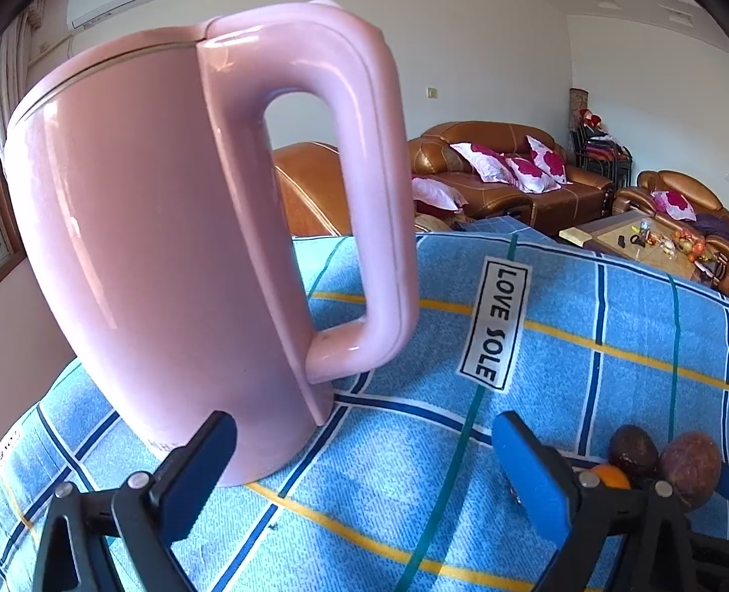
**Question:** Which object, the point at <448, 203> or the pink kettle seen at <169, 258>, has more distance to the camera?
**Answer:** the point at <448, 203>

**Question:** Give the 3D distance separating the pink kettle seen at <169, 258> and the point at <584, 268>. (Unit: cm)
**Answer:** 26.0 cm

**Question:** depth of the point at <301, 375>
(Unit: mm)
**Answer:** 151 mm

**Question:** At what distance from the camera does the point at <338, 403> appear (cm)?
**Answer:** 19.1 cm

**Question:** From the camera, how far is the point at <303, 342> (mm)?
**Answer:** 149 mm

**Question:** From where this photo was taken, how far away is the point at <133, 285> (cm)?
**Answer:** 8.4 cm

